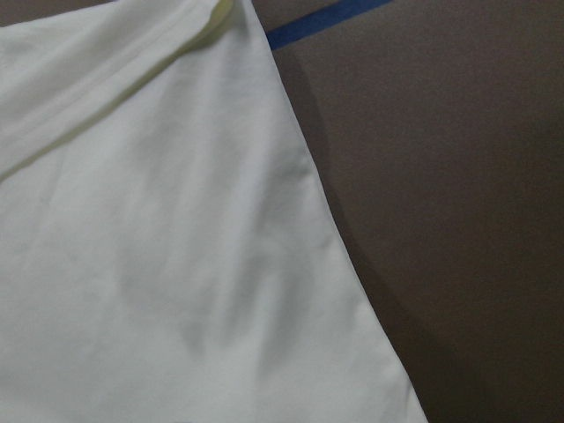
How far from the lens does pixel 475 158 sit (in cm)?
18.0

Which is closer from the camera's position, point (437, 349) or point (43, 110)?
point (437, 349)

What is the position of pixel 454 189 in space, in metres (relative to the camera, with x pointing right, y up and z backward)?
(0.077, 0.009, -0.182)

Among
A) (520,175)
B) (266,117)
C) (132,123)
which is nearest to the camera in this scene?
(520,175)

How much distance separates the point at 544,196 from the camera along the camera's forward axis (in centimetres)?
17.3

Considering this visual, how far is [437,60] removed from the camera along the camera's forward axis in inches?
7.23

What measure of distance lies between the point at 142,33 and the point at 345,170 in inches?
5.25

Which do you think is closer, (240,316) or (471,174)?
(471,174)

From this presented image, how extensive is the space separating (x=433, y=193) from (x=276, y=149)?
0.076 meters

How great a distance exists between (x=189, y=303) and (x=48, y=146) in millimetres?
125

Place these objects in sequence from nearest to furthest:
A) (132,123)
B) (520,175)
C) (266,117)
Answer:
1. (520,175)
2. (266,117)
3. (132,123)

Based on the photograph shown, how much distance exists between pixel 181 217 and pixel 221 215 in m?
0.022

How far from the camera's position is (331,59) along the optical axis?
19.6cm

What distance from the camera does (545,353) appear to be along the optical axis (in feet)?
0.569

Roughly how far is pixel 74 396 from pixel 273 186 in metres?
0.166

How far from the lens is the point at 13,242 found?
0.243 meters

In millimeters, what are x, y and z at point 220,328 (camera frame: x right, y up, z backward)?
(-32, -61, -211)

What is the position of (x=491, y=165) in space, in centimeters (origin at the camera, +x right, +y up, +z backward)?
(9.1, 2.0, -17.8)

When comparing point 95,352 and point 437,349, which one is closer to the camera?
point 437,349

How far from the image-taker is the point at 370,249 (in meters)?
0.192

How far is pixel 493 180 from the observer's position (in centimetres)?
17.8

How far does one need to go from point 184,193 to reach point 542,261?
0.171m

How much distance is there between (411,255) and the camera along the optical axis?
0.187 meters
